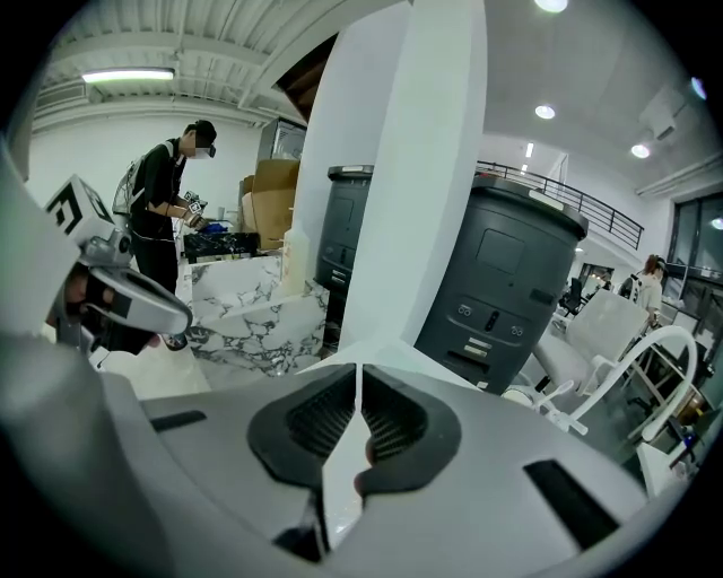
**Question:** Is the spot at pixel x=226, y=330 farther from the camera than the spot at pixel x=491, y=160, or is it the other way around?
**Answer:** spot at pixel x=491, y=160

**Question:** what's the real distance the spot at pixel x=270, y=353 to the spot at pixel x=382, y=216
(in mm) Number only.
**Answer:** 554

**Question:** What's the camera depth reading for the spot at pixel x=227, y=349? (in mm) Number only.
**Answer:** 382

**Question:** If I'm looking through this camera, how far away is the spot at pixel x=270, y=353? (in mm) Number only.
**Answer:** 510

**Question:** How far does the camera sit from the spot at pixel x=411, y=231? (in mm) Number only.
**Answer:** 374

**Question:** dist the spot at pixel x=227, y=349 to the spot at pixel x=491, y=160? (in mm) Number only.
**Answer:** 6528

